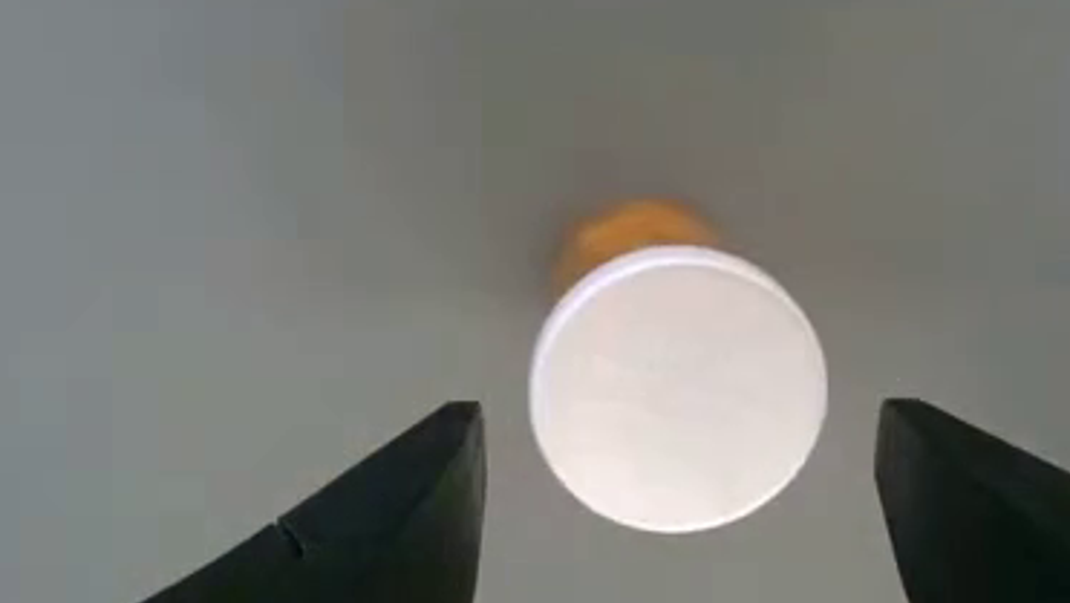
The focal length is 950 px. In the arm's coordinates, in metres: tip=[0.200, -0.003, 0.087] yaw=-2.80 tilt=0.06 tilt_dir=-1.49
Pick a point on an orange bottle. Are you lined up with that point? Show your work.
Orange bottle: pixel (676, 385)
Going straight down, the gripper lands at: (681, 343)
Offset right in the image ≈ -0.001 m
Offset up in the image ≈ -0.007 m
Image right, in the arm's axes = (cos(yaw), sin(yaw)) = (cos(-2.80), sin(-2.80)) = (-0.942, -0.335)
Image up, in the arm's axes = (-sin(yaw), cos(yaw)) = (0.335, -0.942)
Move = offset right × image right + offset up × image up = -0.001 × (-0.942, -0.335) + (-0.007) × (0.335, -0.942) = (-0.001, 0.007) m
New position = tip + move = (0.200, -0.003) + (-0.001, 0.007) = (0.199, 0.004) m
Length of the move = √((-0.001)² + 0.007²) = 0.007 m
Lined up (within 0.02 m)? 0.007 < 0.02, so yes
